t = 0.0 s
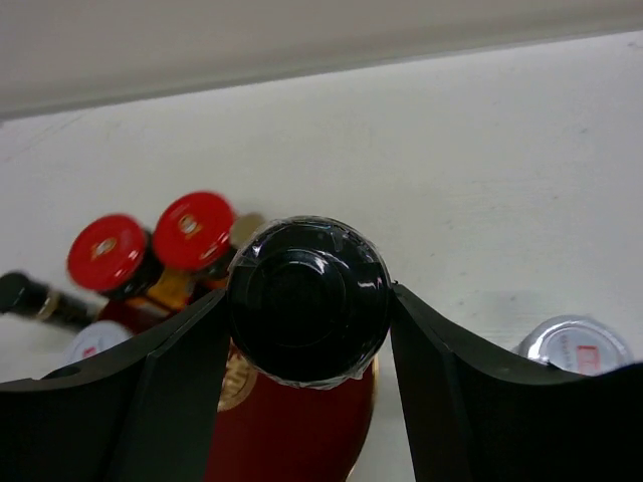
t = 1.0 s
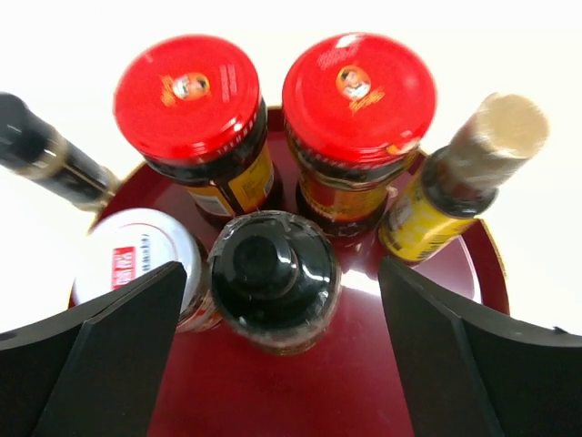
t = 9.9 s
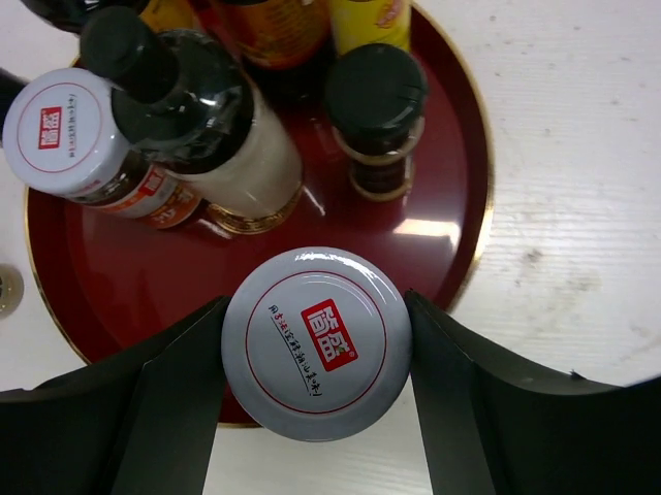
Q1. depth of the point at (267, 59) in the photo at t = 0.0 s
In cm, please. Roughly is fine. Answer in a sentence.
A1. In camera coordinates, the point at (267, 59) in the photo at t = 0.0 s has a depth of 56 cm.

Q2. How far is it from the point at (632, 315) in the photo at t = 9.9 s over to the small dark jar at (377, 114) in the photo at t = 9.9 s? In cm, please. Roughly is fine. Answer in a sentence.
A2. A straight line from the point at (632, 315) in the photo at t = 9.9 s to the small dark jar at (377, 114) in the photo at t = 9.9 s would be 19 cm long.

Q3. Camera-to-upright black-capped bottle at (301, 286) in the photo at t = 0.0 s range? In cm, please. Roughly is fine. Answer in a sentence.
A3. The distance between the lens and the upright black-capped bottle at (301, 286) in the photo at t = 0.0 s is 13 cm.

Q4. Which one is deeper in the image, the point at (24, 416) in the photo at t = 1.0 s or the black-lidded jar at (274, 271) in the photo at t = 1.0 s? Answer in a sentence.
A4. Depth comparison of the black-lidded jar at (274, 271) in the photo at t = 1.0 s and the point at (24, 416) in the photo at t = 1.0 s: the farther is the black-lidded jar at (274, 271) in the photo at t = 1.0 s.

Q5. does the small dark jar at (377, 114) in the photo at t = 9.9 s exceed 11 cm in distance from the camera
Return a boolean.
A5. True

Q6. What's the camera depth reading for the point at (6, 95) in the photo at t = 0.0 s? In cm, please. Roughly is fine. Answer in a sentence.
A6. The estimated depth of the point at (6, 95) in the photo at t = 0.0 s from the camera is 66 cm.

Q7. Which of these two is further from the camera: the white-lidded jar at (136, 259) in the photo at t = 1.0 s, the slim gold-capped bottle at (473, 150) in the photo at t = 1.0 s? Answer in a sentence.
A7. For the white-lidded jar at (136, 259) in the photo at t = 1.0 s versus the slim gold-capped bottle at (473, 150) in the photo at t = 1.0 s, the deeper object is the white-lidded jar.

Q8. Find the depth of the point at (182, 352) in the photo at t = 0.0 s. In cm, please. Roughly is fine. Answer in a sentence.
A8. The point at (182, 352) in the photo at t = 0.0 s lies at roughly 10 cm from the camera.

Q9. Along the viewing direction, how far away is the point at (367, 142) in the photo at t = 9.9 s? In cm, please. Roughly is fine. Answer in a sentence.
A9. The point at (367, 142) in the photo at t = 9.9 s has a depth from the camera of 16 cm.

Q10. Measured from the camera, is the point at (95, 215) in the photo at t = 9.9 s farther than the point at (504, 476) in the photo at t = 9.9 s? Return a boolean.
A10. True

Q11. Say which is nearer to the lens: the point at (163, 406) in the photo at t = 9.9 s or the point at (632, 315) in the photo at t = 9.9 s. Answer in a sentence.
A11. Comparing how far the point at (163, 406) in the photo at t = 9.9 s and the point at (632, 315) in the photo at t = 9.9 s are from the camera, the nearer is the point at (163, 406) in the photo at t = 9.9 s.

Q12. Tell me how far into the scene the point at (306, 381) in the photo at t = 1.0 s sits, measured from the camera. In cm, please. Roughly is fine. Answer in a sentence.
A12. The camera's distance to the point at (306, 381) in the photo at t = 1.0 s comes out to 24 cm.

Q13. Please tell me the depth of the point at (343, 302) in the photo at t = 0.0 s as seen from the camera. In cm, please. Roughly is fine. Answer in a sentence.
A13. The estimated depth of the point at (343, 302) in the photo at t = 0.0 s from the camera is 13 cm.

